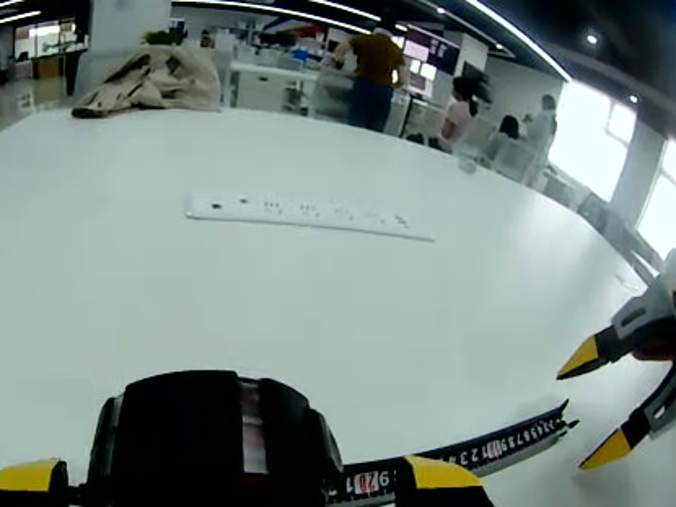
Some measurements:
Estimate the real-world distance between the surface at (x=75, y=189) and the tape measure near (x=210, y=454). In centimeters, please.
37.1
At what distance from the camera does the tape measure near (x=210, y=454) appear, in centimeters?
7.1
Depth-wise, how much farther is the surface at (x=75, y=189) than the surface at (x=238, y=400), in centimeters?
21.8
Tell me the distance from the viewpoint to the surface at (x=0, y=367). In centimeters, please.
12.2
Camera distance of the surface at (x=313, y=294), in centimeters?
27.0
